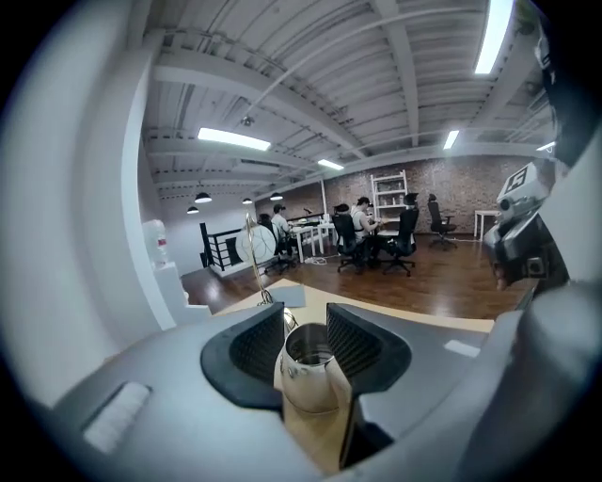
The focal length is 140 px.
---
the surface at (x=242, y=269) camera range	3.3 m.
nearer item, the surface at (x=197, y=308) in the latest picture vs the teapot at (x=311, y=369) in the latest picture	The teapot at (x=311, y=369) in the latest picture.
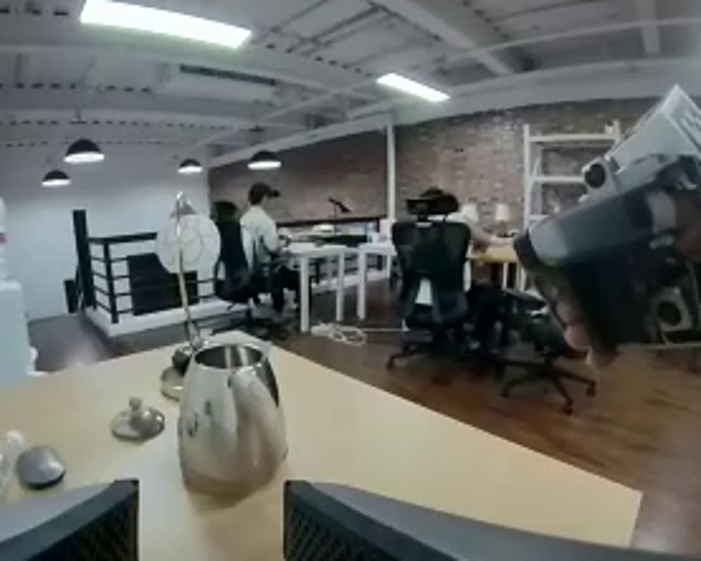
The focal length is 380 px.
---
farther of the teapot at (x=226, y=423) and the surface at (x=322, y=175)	The surface at (x=322, y=175).
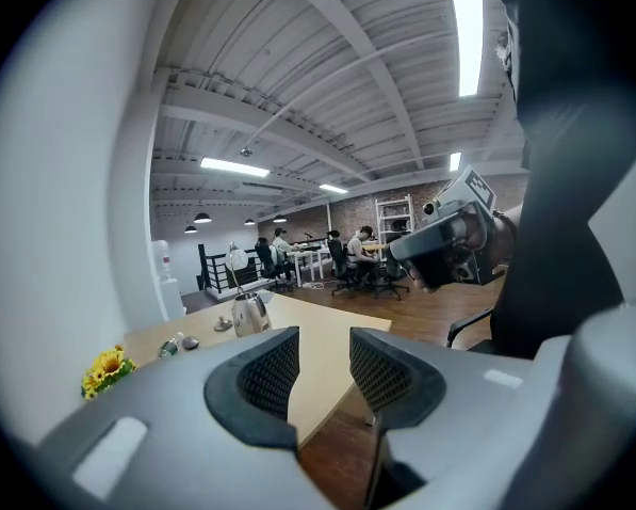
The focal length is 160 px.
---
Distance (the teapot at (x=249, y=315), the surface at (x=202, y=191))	5.3 m.
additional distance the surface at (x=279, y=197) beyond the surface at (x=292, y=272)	1.4 m.
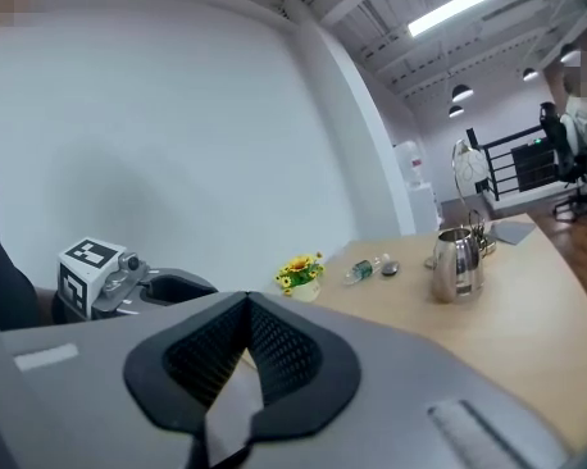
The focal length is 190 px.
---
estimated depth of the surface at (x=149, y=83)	0.5 m.
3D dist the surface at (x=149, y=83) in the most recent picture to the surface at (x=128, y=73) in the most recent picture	0.1 m.
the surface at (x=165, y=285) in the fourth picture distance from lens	0.2 m.
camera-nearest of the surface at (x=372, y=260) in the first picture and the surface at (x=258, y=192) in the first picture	The surface at (x=372, y=260) in the first picture.
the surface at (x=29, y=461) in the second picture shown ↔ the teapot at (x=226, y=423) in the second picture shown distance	0.3 m.
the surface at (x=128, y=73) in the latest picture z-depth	0.4 m.
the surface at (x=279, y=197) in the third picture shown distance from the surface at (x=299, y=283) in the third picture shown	3.5 m.
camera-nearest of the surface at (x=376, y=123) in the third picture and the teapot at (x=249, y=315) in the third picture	The teapot at (x=249, y=315) in the third picture.
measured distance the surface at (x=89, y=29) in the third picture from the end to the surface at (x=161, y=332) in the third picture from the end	2.9 m.
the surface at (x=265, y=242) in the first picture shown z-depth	0.4 m.
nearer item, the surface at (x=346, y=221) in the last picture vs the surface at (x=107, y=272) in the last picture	The surface at (x=107, y=272) in the last picture.
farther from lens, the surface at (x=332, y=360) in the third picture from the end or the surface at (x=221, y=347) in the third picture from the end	The surface at (x=332, y=360) in the third picture from the end.
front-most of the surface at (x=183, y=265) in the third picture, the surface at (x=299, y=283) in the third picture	The surface at (x=299, y=283) in the third picture.
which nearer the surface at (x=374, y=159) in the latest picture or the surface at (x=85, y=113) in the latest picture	The surface at (x=85, y=113) in the latest picture.
